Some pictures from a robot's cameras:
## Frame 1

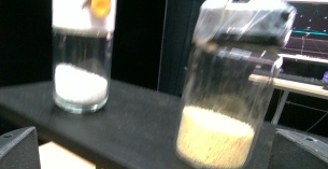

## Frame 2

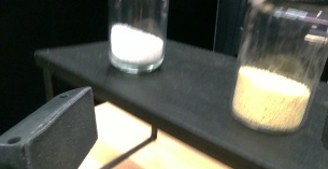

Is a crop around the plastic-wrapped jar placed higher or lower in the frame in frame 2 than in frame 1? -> higher
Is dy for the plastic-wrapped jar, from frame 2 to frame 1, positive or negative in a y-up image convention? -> negative
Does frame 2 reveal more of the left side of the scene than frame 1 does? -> yes
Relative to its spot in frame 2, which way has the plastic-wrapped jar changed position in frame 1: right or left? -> left
